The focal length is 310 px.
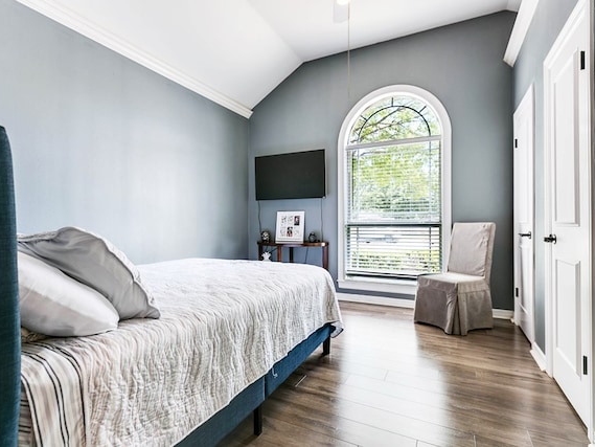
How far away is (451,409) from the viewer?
69.4 inches

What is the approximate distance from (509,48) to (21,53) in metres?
4.34

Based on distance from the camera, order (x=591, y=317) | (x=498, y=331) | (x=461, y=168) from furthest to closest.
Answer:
(x=461, y=168), (x=498, y=331), (x=591, y=317)

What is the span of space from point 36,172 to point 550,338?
3880mm

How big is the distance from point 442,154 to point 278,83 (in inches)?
101

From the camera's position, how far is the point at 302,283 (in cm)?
206

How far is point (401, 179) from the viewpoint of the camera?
401 centimetres

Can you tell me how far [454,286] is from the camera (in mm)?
2966

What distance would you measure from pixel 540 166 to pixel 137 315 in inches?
114

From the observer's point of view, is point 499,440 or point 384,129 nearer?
point 499,440

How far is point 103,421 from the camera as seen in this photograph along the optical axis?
2.79 feet

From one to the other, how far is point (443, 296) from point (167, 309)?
2.63 m

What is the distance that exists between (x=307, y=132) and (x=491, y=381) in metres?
3.58

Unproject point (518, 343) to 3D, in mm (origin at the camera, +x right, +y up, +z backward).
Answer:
(1903, -1036, -2719)

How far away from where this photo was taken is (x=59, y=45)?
255 centimetres

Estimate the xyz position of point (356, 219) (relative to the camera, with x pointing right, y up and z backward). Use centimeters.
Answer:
(80, 6, -429)

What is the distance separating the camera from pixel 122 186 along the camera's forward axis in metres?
3.06

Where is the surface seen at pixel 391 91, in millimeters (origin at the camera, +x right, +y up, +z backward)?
(1194, 1675, -3995)

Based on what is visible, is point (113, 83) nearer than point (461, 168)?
Yes

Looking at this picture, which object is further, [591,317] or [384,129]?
[384,129]

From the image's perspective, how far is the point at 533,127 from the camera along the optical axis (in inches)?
101

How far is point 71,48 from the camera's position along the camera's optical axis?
2.64 meters

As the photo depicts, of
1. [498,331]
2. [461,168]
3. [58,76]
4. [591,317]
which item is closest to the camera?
[591,317]
